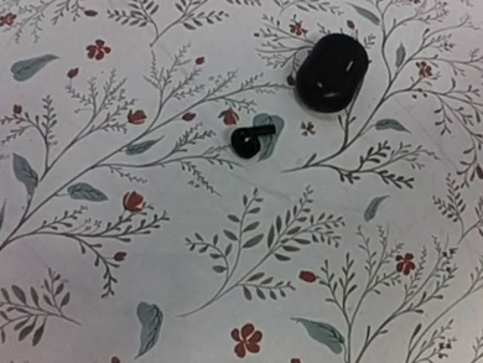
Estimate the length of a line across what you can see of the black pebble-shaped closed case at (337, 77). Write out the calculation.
Real span: about 4.1 cm
Opposite edges: (306, 57), (359, 92)
Span in pixels = sqrt((359 - 306)^2 + (92 - 57)^2) = 64 px
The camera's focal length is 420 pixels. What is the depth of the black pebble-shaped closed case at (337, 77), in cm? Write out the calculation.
Distance from the camera = focal length * real span / span in pixels = 420 * 4.1 / 64 = 26.9 cm
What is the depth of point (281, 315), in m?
0.213
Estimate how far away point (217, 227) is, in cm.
22.2
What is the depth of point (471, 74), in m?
0.335
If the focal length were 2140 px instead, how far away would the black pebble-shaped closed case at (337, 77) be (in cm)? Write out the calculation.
Distance from the camera = focal length * real span / span in pixels = 2140 * 4.1 / 64 = 137.1 cm
